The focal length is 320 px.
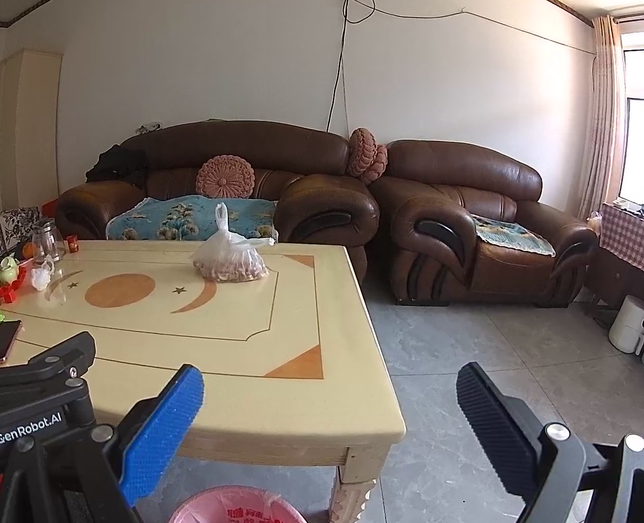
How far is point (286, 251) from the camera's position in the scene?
1.05 m

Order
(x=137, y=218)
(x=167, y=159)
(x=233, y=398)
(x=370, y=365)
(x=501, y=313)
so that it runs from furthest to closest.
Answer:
1. (x=167, y=159)
2. (x=501, y=313)
3. (x=137, y=218)
4. (x=370, y=365)
5. (x=233, y=398)

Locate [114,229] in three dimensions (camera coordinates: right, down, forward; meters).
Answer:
(-1.113, -0.185, 1.437)

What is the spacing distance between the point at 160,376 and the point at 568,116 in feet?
11.09

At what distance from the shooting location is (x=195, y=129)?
1.93m

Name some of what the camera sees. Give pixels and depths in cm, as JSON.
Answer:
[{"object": "pink-lined trash bin", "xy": [186, 518], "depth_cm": 39.2}]

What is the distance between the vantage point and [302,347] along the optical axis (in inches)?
22.95

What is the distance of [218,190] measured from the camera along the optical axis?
1.80 meters

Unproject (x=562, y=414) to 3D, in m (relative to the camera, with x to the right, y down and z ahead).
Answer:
(0.973, 0.605, 0.895)

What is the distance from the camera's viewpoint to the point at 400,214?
4.968 feet

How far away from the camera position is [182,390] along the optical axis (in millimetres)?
98

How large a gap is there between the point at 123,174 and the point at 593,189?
376.6 cm

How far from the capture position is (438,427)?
0.92 meters

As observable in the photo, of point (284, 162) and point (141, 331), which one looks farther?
point (284, 162)

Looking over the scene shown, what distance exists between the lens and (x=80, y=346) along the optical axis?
118 millimetres

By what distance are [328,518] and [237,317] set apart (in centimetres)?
57.0

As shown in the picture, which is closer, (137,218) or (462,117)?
(137,218)

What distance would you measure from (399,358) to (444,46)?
226.7 centimetres
